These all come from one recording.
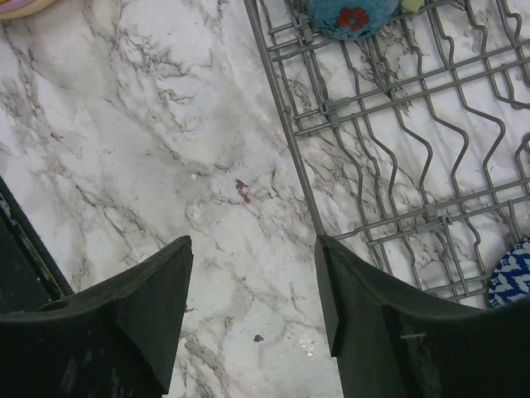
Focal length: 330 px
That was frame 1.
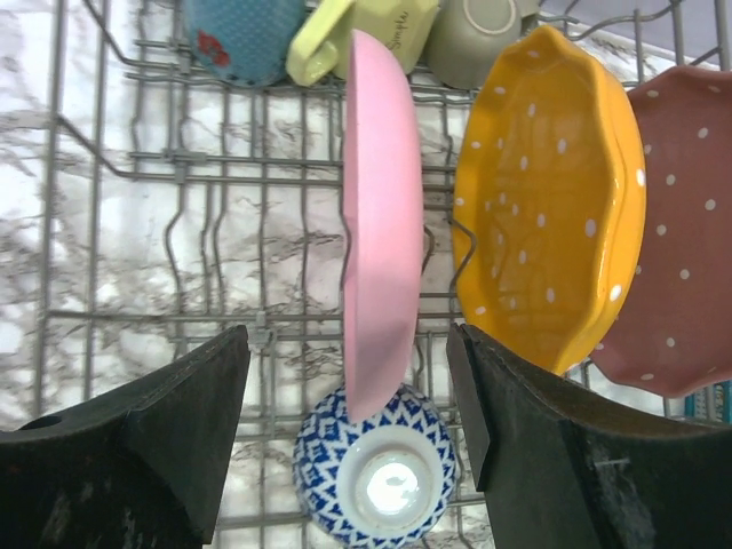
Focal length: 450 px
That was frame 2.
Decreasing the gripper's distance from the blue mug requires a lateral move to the left.
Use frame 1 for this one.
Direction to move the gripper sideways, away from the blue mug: left.
